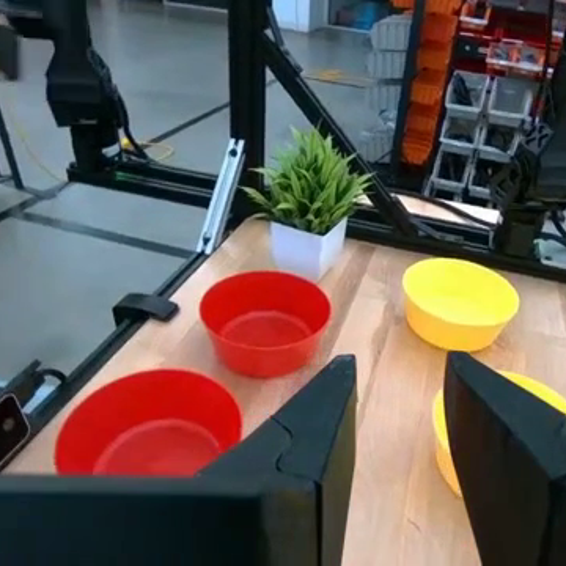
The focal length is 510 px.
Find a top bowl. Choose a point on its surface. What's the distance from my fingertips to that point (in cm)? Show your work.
Where the fingertips would meet: at (396, 372), depth: about 10.9 cm
Top bowl: at (461, 305), depth: about 54.7 cm
Ahead = object depth - fingertip depth = 54.7 - 10.9 = 43.8 cm
Right of the fingertips: about 11.2 cm
Down from the fingertips: about 0.4 cm
Total distance = sqrt(ahead^2 + right^2 + down^2) = sqrt(43.8^2 + 11.2^2 + 0.4^2) = 45.2 cm
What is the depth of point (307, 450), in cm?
6.5
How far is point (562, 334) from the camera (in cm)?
54.7
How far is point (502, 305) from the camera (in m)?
0.519
